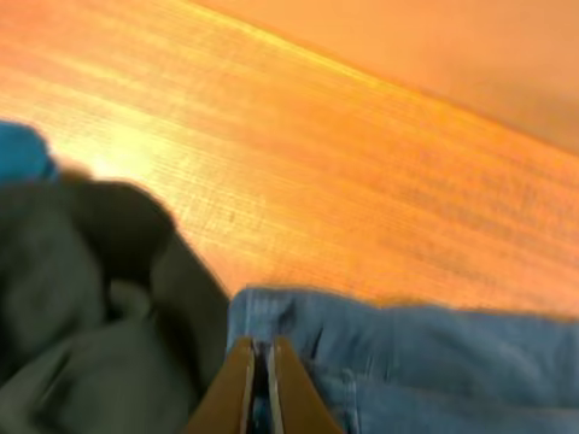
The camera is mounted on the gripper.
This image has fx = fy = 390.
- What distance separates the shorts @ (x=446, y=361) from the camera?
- 25.3 centimetres
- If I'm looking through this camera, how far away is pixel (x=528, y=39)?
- 25.4 centimetres
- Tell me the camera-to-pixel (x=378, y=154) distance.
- 30.6 centimetres
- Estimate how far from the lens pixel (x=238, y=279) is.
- 26.0 centimetres
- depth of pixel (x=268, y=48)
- 32.0 centimetres
